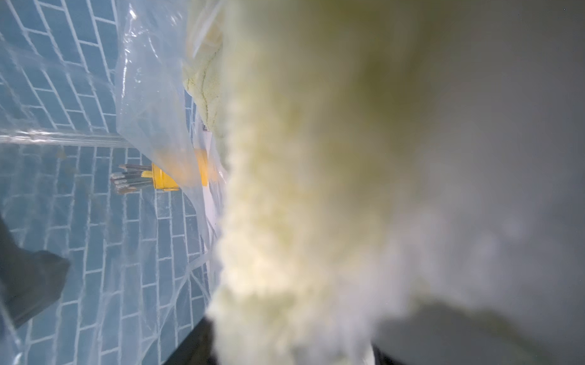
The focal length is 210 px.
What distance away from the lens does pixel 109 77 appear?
1.838ft

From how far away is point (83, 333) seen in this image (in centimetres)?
49.8

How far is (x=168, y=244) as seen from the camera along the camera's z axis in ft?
2.185

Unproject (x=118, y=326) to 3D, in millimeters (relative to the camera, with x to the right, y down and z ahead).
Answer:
(-445, 343, 535)

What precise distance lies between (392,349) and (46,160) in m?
0.933

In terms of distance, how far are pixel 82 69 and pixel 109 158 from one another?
26.1cm

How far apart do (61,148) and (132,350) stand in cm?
58.7

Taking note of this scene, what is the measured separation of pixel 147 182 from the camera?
47.1 centimetres

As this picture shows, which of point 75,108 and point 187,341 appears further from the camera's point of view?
point 75,108

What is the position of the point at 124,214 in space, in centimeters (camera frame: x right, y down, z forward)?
(-51.2, 9.0, 64.3)

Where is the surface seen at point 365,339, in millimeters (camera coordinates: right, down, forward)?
(32, 65, 93)

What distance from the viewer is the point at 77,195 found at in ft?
2.003

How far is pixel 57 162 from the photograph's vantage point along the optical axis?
24.56 inches

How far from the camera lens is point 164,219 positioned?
27.10 inches

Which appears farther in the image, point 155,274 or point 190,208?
point 190,208

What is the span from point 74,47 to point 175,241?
1.693ft

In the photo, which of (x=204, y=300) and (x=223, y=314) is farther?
(x=204, y=300)

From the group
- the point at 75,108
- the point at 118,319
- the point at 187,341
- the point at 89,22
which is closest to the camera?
the point at 187,341

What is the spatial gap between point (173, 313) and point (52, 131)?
2.042 ft

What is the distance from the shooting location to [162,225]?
2.231ft

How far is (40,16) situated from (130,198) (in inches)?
16.95

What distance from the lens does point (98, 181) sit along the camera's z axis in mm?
649

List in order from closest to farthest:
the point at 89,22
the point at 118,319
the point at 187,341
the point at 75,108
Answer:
the point at 187,341
the point at 89,22
the point at 118,319
the point at 75,108
